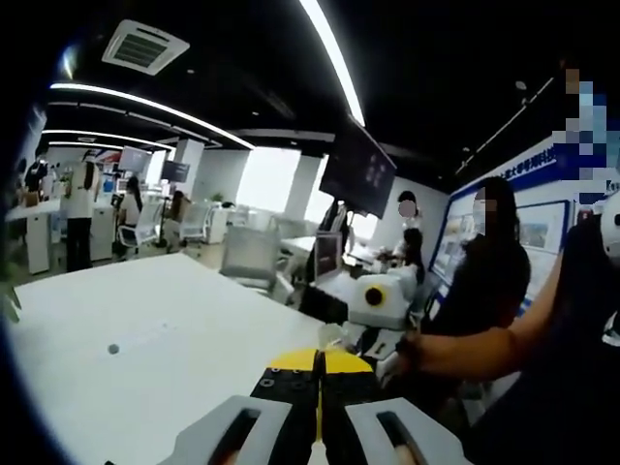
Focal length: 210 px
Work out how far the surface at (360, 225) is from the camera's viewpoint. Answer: 4.18 meters
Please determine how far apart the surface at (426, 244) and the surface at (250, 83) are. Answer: 4.32 meters
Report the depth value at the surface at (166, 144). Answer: 4.40 meters
